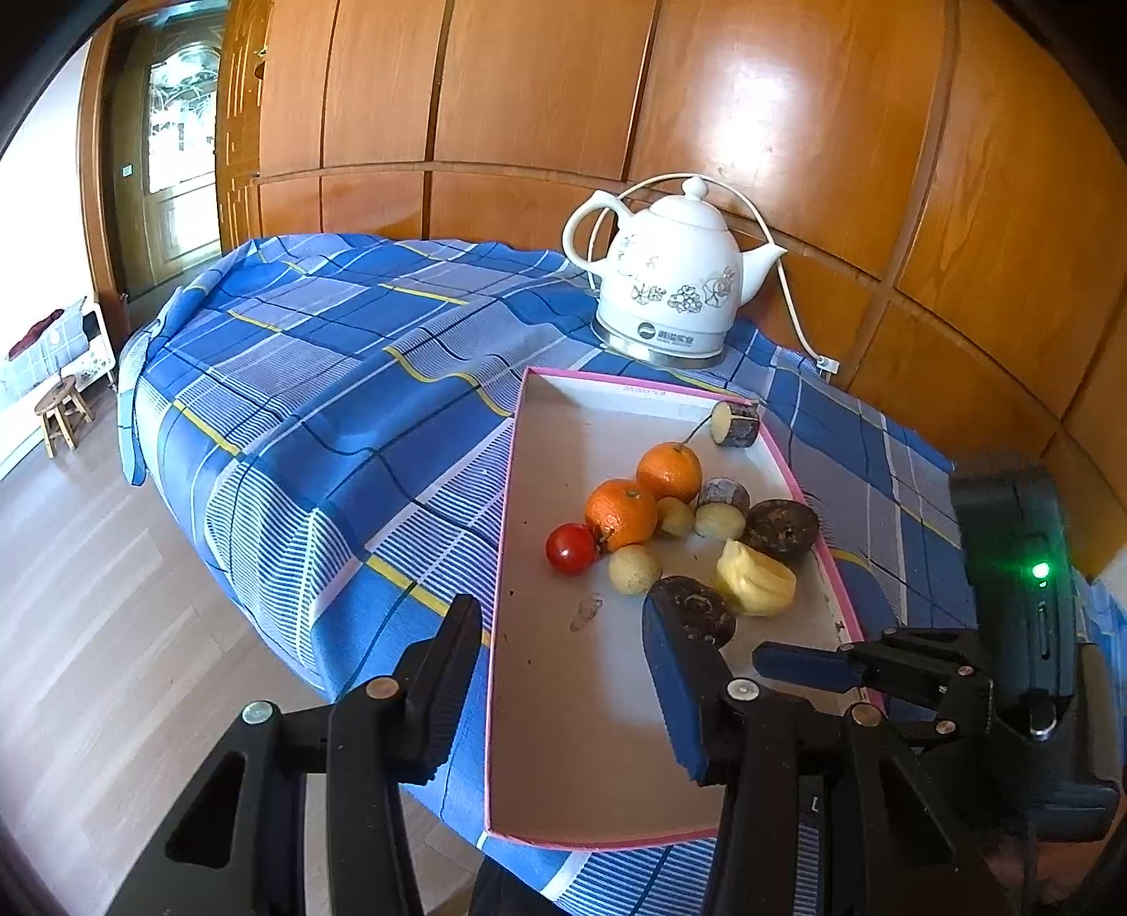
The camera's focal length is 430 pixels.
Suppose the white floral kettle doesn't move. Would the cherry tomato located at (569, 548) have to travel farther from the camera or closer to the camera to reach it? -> Farther
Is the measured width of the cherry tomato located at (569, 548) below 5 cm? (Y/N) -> Y
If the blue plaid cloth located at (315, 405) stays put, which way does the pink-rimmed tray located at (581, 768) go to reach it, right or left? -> Left
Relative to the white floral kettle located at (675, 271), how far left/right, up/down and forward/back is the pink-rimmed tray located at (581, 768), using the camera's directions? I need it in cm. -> 10 cm to the left, 32 cm down, 20 cm back
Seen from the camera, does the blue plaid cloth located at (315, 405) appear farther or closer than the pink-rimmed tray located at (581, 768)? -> Farther
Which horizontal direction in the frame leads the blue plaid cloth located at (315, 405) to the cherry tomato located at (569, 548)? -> Right
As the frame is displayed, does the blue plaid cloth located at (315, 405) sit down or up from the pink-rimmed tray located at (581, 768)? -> Up
